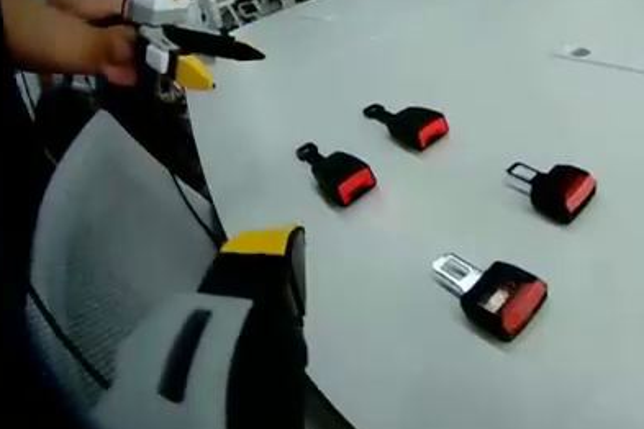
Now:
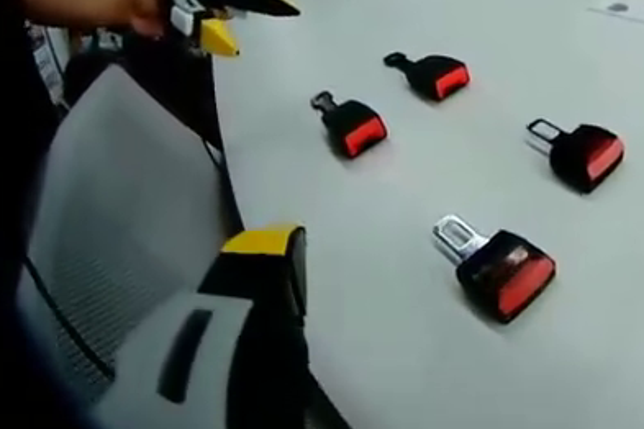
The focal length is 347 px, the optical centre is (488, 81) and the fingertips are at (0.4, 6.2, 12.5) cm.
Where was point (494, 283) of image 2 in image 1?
[494, 306]
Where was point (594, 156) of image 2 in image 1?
[569, 192]
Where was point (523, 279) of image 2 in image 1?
[520, 301]
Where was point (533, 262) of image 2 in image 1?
[528, 286]
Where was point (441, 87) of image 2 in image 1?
[423, 137]
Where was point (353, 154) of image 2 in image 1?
[346, 203]
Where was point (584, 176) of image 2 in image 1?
[563, 210]
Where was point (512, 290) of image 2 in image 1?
[511, 311]
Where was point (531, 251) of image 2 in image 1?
[525, 276]
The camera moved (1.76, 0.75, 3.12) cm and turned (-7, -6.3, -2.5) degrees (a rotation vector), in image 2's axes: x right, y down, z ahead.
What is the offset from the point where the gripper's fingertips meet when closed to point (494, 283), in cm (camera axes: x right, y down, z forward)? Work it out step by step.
In image 1: (494, 306)
Lens distortion: too large to triangulate
Depth ~ 17.7 cm
Right of the camera ~ 0.3 cm
Down from the camera ~ 11.7 cm
From the fingertips = (right, down, depth) - fingertips = (0.3, 11.7, 17.7) - (0.4, 6.2, 12.5) = (-0.1, 5.5, 5.2) cm
If I closed now, would that point be between the fingertips? no
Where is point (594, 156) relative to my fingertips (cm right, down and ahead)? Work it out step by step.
In image 1: (569, 192)
Lens distortion: small
With the camera's turn undone = (569, 192) rotated by (7, 6.3, 2.5) degrees = (603, 154)
Shift in x = 603 - 594 = 9 px, too small to triangulate
Depth ~ 25.0 cm
Right of the camera ~ 8.0 cm
Down from the camera ~ 5.7 cm
From the fingertips = (right, down, depth) - fingertips = (8.0, 5.7, 25.0) - (0.4, 6.2, 12.5) = (7.6, -0.5, 12.5) cm
If I closed now, would that point be between the fingertips? no
